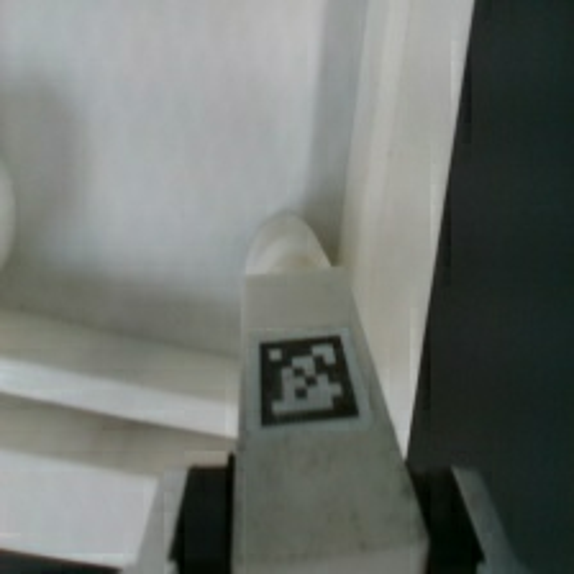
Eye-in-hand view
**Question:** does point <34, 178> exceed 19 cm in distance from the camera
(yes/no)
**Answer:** No.

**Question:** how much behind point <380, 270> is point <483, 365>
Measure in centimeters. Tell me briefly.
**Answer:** Roughly 4.0 cm.

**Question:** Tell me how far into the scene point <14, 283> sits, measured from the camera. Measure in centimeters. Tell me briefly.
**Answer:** 14.6 cm from the camera.

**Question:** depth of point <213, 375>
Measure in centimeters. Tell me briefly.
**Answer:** Maybe 14.8 cm.

